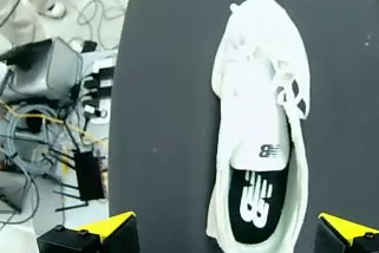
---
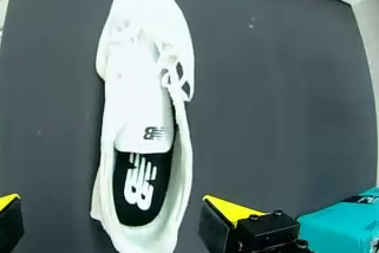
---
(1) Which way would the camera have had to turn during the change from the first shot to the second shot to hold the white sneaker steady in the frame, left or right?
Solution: left
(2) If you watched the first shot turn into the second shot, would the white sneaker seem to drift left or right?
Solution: left
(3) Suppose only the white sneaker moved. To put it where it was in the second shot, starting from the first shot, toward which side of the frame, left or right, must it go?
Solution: left
